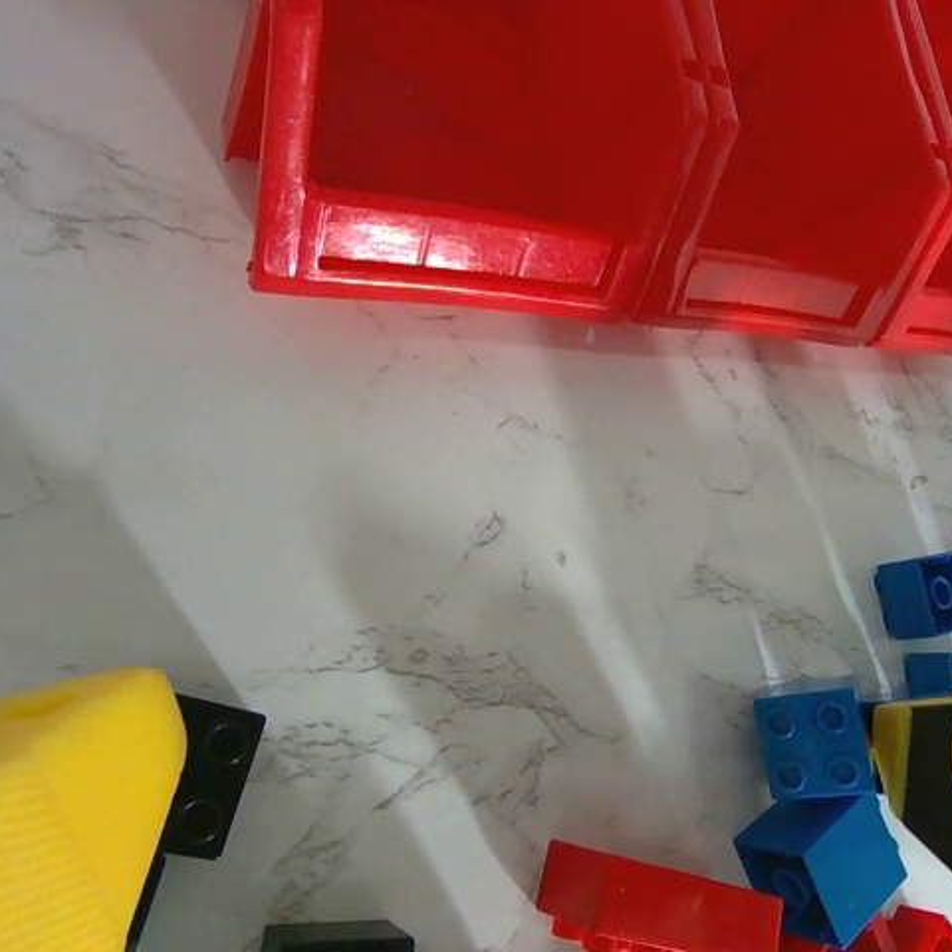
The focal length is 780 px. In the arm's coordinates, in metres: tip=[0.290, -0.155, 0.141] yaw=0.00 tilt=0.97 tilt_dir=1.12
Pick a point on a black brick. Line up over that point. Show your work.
Black brick: pixel (209, 780)
Spot straight below the gripper: (302, 718)
Gap right in the picture ≈ -0.024 m
Gap up in the picture ≈ -0.014 m
Picture right, in the arm's axes = (cos(yaw), sin(yaw)) = (cos(0.00), sin(0.00)) = (1.000, 0.000)
Picture up, in the arm's axes = (-sin(yaw), cos(yaw)) = (0.000, 1.000)
Move = gap right · picture right + gap up · picture up = -0.024 · (1.000, 0.000) + (-0.014) · (0.000, 1.000) = (-0.024, -0.014) m
New position = tip + move = (0.290, -0.155) + (-0.024, -0.014) = (0.266, -0.169) m
Length of the move = √((-0.024)² + (-0.014)²) = 0.028 m
Lined up before moving (within 0.02 m)? 0.028 ≥ 0.02, so no
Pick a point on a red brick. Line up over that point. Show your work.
Red brick: pixel (661, 903)
Spot straight below the gripper: (302, 718)
Gap right in the picture ≈ 0.091 m
Gap up in the picture ≈ -0.046 m
Picture right, in the arm's axes = (cos(yaw), sin(yaw)) = (cos(0.00), sin(0.00)) = (1.000, 0.000)
Picture up, in the arm's axes = (-sin(yaw), cos(yaw)) = (0.000, 1.000)
Move = gap right · picture right + gap up · picture up = 0.091 · (1.000, 0.000) + (-0.046) · (0.000, 1.000) = (0.091, -0.046) m
New position = tip + move = (0.290, -0.155) + (0.091, -0.046) = (0.381, -0.201) m
Length of the move = √(0.091² + (-0.046)²) = 0.102 m
Lined up before moving (within 0.02 m)? 0.102 ≥ 0.02, so no
